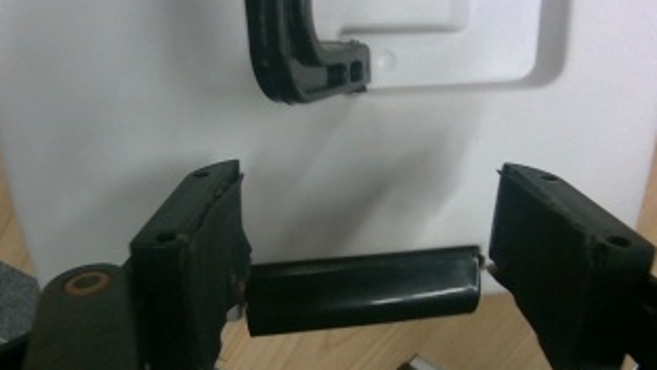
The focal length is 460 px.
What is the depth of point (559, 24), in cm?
11.9
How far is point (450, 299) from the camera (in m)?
0.131
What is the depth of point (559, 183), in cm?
8.9
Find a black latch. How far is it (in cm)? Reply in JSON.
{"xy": [362, 293], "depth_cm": 12.8}
